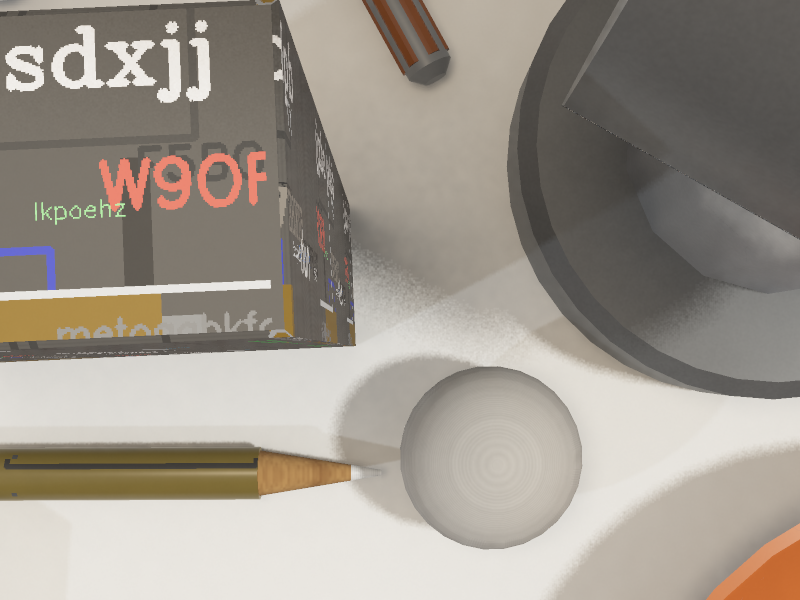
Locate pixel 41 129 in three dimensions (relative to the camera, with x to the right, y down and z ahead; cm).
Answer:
(-3.8, -1.8, 12.6)

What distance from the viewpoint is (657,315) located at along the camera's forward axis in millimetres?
271

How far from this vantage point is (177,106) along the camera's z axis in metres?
0.126

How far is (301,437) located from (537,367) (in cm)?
6.3

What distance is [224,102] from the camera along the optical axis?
12.6 cm

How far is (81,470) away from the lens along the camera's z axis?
29.1 centimetres

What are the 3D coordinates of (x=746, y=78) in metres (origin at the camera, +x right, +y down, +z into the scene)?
(0.039, -0.025, 0.135)

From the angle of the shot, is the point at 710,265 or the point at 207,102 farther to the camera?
the point at 710,265

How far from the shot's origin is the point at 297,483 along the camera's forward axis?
0.965 feet

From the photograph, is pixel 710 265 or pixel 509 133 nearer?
pixel 710 265

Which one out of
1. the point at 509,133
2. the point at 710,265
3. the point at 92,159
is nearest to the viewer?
the point at 92,159

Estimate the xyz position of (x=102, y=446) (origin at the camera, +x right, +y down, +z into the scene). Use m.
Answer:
(-0.075, 0.037, 0.304)

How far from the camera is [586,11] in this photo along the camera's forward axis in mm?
274

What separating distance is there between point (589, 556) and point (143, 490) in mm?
112

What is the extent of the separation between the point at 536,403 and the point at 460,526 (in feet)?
0.106

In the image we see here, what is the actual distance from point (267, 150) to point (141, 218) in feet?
0.049

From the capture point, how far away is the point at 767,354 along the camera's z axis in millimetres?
270

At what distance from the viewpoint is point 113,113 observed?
0.126 meters

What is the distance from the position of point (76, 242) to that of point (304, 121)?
0.138ft

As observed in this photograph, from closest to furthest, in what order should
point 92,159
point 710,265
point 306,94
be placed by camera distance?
point 92,159, point 306,94, point 710,265

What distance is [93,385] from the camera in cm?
30.5

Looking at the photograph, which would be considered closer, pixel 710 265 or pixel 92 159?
pixel 92 159
